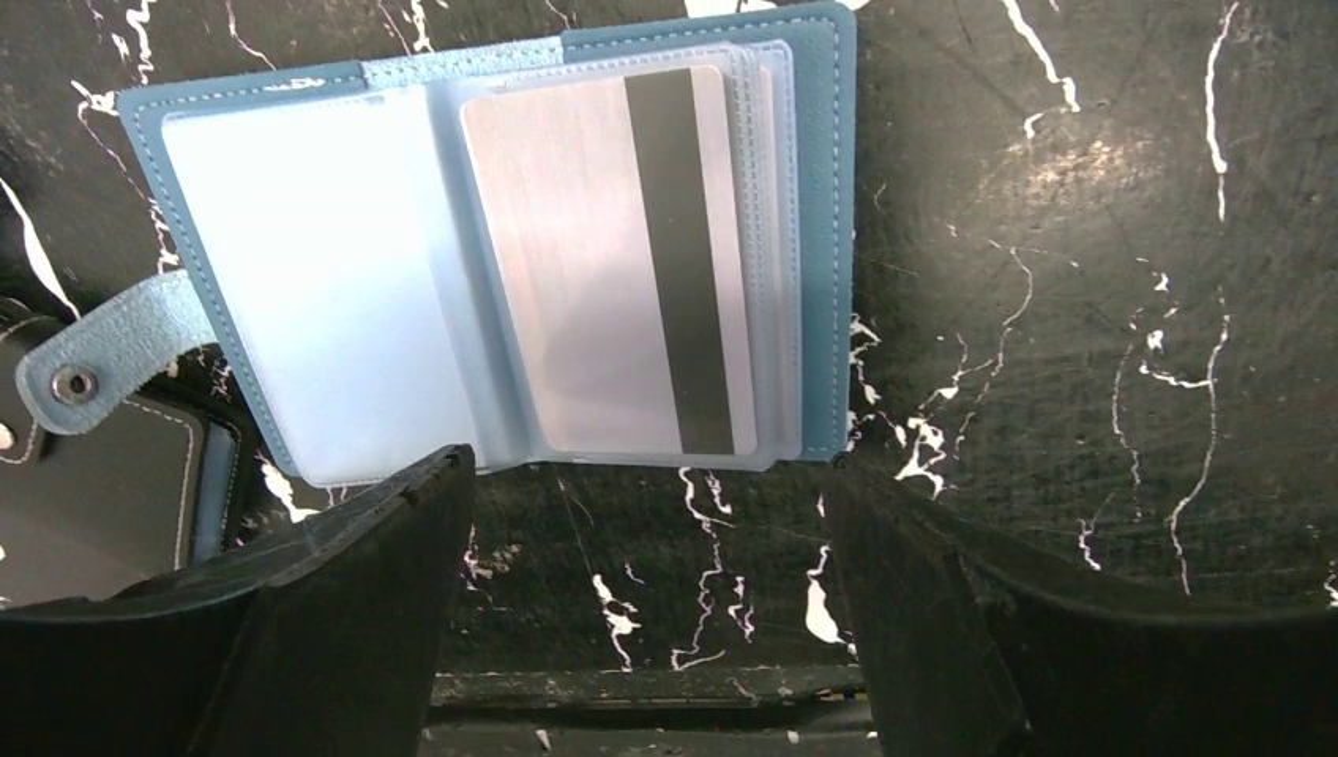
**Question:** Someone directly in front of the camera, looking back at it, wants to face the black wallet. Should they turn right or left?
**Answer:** right

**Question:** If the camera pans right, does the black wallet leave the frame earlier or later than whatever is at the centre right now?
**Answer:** earlier

